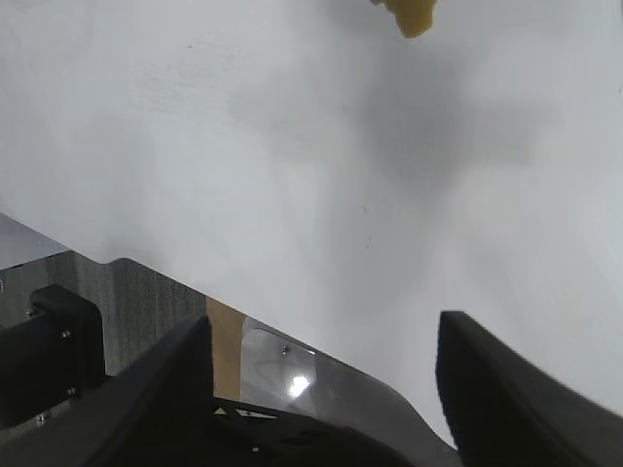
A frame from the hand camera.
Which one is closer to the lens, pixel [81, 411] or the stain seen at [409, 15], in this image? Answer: It looks like pixel [81, 411] is nearer.
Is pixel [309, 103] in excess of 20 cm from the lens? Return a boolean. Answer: True
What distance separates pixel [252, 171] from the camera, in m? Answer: Looks like 0.383 m.
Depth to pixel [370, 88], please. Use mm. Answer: 316 mm.
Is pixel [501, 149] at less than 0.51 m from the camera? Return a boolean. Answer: True
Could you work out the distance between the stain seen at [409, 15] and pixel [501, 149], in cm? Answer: approx 9.5 cm
